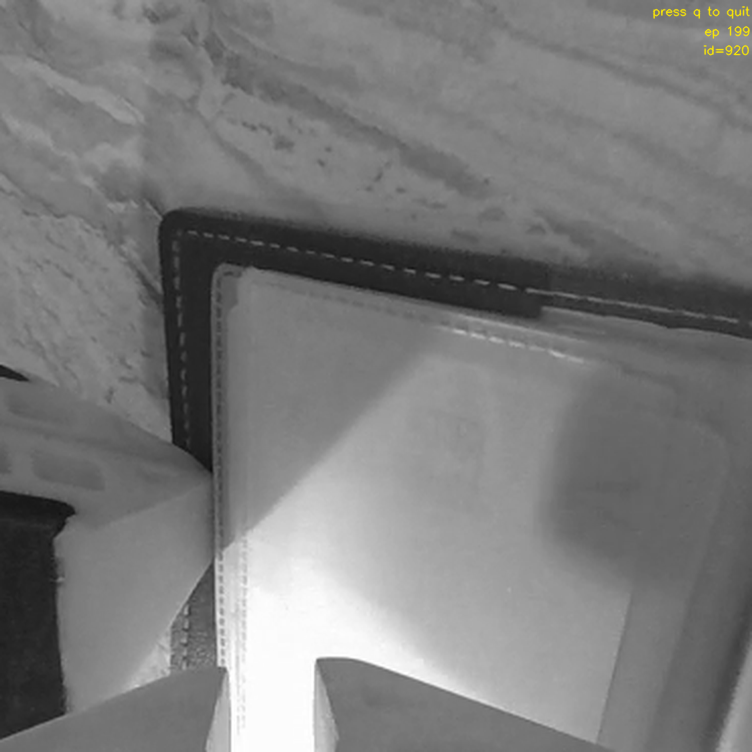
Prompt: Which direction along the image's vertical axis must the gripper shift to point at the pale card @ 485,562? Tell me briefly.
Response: Nudge it up.

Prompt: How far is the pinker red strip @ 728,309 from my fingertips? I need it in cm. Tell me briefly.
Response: Distance is 6.5 centimetres.

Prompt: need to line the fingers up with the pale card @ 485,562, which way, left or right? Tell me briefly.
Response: I'd say right.

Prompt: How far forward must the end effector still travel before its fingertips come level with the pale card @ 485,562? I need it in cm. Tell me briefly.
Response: The pale card @ 485,562: 0.9 centimetres.

